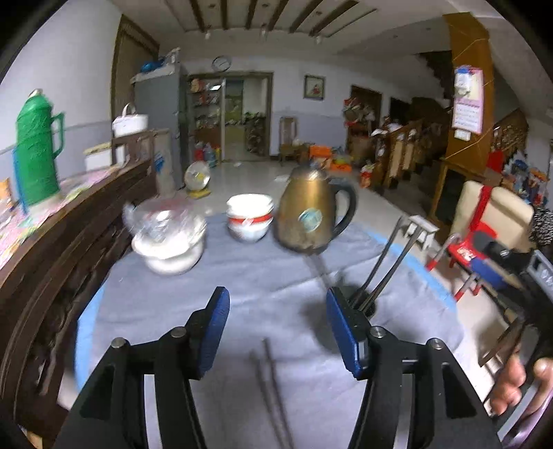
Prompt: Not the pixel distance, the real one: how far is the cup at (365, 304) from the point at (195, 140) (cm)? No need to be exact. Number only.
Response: 448

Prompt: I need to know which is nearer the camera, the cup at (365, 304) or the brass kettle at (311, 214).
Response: cup

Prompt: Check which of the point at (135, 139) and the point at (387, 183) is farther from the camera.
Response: point at (387, 183)

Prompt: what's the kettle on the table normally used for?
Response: it's used for boiling water.

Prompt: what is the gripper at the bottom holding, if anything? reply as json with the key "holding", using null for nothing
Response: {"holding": null}

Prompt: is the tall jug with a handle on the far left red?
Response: no, it's green

